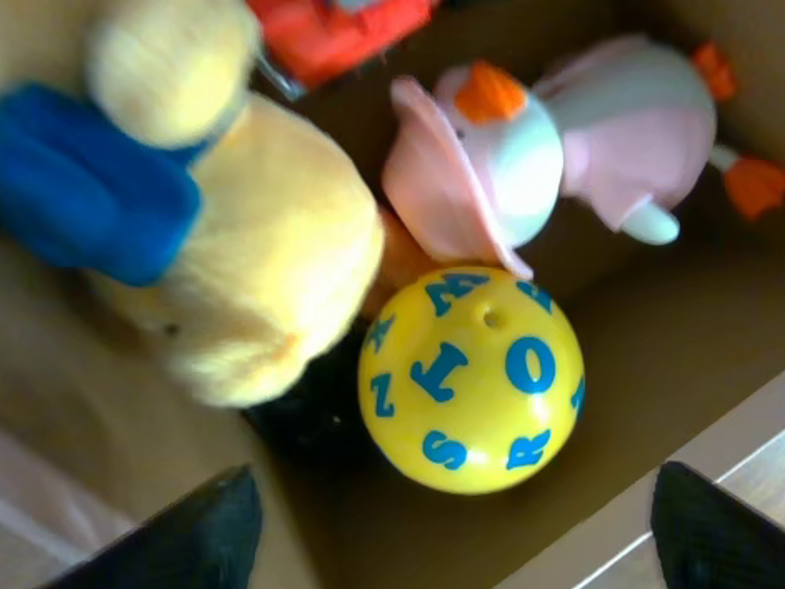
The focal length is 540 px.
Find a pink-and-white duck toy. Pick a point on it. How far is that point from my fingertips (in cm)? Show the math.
Where the fingertips would meet: at (454, 493), depth ≈ 9.5 cm
Pink-and-white duck toy: at (600, 135), depth ≈ 15.5 cm
Ahead = object depth - fingertip depth = 15.5 - 9.5 = 6.0 cm
Right of the fingertips ≈ 4.1 cm
Down from the fingertips ≈ -8.1 cm
Straight-line distance = sqrt(ahead^2 + right^2 + down^2) = sqrt(6.0^2 + 4.1^2 + (-8.1)^2) = 10.9 cm
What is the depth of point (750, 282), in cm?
18.1
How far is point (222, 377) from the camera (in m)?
0.13
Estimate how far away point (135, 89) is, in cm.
9.4
